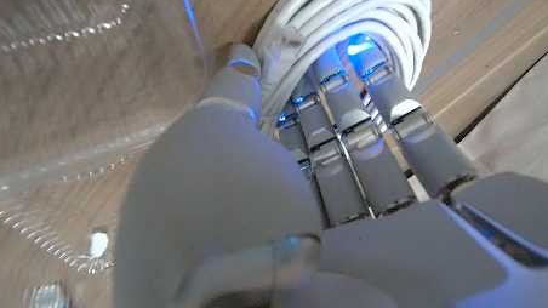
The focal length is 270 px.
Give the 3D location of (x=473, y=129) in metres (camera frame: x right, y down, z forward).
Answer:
(0.238, -0.027, 0.311)

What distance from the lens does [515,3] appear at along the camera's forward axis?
0.567 feet

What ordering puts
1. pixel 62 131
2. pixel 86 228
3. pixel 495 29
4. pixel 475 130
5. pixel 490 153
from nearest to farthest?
pixel 62 131
pixel 86 228
pixel 495 29
pixel 475 130
pixel 490 153

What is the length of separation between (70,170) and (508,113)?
1.425 ft

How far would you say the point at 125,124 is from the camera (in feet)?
0.395

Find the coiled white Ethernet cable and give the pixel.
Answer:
[380,10]

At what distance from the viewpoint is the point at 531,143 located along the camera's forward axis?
0.362 m

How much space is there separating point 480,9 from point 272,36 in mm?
145

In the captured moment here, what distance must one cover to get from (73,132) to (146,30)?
2.04 inches

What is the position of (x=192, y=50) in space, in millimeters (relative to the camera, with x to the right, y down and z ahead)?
(-33, -38, 109)

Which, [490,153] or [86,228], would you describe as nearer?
[86,228]

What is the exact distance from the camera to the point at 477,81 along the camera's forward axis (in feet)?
0.752

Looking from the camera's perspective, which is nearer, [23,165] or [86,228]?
[23,165]

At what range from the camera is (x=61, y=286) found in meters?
0.191

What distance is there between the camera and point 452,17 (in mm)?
158

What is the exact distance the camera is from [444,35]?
167 mm

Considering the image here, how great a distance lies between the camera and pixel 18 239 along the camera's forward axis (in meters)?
0.144
